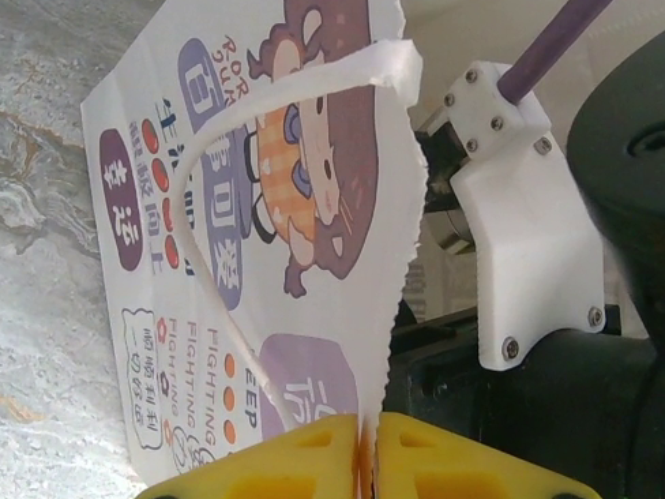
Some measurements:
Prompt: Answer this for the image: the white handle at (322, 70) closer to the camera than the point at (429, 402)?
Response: yep

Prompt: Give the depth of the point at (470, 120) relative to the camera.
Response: ~14 cm

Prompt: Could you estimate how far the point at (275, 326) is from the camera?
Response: ~15 cm

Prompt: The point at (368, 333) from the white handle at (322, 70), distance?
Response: ~5 cm

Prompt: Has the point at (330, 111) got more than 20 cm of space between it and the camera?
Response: nope

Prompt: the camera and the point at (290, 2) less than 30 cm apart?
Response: yep

